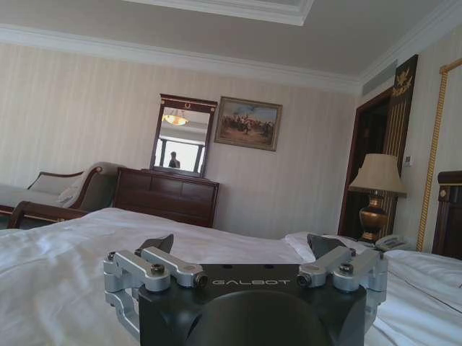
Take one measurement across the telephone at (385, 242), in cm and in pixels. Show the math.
Real size ≈ 19.8 cm
Opposite edges: (375, 243), (404, 241)
Size in the image = √((404 − 375)² + (243 − 241)²) = 29 px
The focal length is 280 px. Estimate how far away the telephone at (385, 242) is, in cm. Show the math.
Distance = focal length × real size ÷ size in the image = 280 × 19.8 ÷ 29 = 191.2 cm
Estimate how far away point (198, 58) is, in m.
3.688
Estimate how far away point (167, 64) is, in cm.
369.7
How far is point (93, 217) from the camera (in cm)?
138.6
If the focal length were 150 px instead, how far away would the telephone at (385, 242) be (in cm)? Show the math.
Distance = focal length × real size ÷ size in the image = 150 × 19.8 ÷ 29 = 102.4 cm
